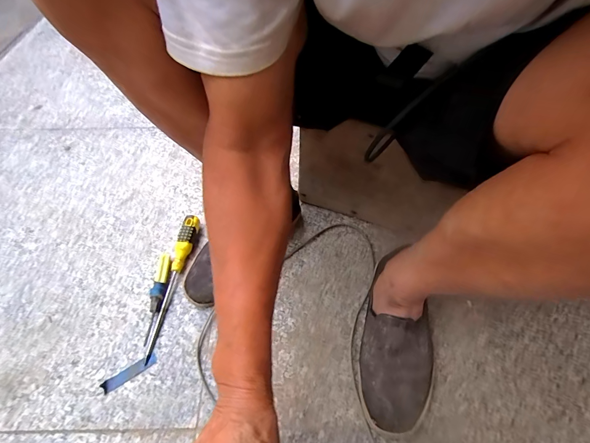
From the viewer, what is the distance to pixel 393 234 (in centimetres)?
57.1

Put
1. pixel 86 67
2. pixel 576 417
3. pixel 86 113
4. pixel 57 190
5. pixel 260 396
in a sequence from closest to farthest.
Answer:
pixel 260 396 → pixel 576 417 → pixel 57 190 → pixel 86 113 → pixel 86 67

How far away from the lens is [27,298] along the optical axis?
501 millimetres

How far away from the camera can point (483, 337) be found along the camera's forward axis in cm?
47.3

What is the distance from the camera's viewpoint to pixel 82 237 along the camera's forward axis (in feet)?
1.879

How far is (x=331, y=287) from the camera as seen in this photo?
522 millimetres

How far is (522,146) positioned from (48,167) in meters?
0.828

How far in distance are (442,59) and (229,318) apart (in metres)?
0.310

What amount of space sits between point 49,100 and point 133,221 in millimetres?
510

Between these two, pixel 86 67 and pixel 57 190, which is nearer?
pixel 57 190

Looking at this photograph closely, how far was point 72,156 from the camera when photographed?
694 mm

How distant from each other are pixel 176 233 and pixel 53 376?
27.0 cm

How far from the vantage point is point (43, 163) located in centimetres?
67.9

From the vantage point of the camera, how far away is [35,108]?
792 millimetres

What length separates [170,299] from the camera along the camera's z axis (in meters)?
0.503

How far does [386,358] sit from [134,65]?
1.399 feet

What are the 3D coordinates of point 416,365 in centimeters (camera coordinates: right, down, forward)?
(16.1, 19.0, 41.4)

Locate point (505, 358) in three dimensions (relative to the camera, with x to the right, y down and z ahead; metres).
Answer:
(0.307, 0.200, 0.455)

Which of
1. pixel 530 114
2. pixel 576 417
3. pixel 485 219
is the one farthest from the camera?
pixel 576 417

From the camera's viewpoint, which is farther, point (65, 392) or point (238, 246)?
point (65, 392)

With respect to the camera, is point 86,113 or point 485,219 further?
point 86,113

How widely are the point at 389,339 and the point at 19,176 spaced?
0.785 m

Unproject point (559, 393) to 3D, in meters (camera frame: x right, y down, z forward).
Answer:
(0.362, 0.236, 0.429)
